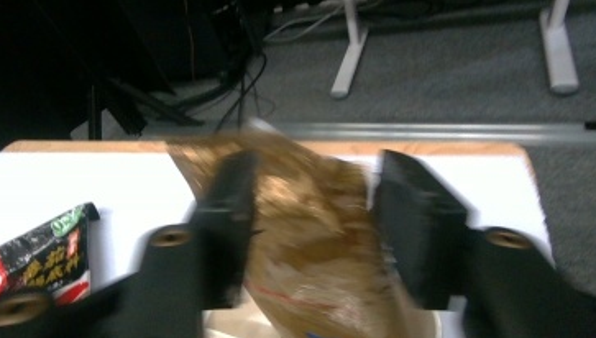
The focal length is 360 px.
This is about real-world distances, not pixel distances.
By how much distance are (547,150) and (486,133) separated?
16.4cm

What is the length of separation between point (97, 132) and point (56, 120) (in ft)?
0.515

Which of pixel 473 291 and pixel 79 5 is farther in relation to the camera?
pixel 79 5

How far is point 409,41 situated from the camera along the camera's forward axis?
159.9 cm

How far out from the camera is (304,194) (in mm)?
97

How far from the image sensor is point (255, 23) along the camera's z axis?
160.6cm

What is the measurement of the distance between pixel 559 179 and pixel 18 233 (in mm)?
1180

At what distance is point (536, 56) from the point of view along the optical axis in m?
1.344

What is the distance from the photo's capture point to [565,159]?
1.016m

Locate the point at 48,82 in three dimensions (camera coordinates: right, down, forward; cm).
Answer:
(-100.0, -34.5, 136.6)

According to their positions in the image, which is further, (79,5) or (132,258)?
(79,5)

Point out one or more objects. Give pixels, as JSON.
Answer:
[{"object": "brown packet", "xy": [312, 246]}]

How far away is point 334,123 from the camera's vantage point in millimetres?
1349

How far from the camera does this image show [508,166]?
31.1 centimetres

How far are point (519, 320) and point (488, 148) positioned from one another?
0.320 metres

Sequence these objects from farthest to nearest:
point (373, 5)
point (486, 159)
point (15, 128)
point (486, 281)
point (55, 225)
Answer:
point (373, 5), point (15, 128), point (55, 225), point (486, 159), point (486, 281)

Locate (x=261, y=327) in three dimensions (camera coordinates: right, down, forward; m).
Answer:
(-0.026, 0.112, 0.251)

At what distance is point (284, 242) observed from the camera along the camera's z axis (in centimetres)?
11.9
